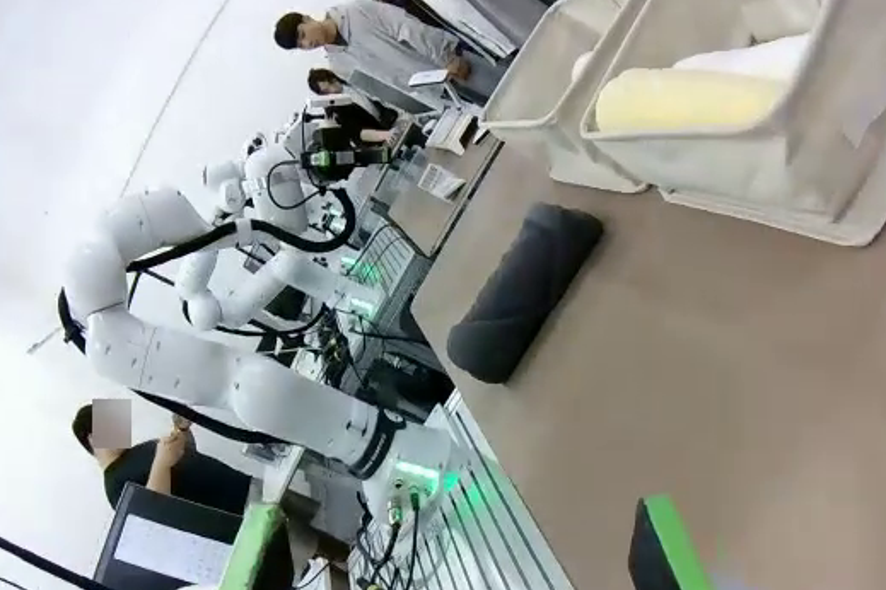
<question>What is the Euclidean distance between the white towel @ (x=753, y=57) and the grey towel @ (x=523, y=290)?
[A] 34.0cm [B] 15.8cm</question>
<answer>A</answer>
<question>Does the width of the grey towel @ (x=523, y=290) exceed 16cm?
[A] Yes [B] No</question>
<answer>B</answer>
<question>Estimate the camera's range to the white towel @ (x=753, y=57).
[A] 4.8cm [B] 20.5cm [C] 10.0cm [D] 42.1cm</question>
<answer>D</answer>
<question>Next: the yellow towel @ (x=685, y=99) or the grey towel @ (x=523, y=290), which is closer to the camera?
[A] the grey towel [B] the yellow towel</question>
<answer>B</answer>
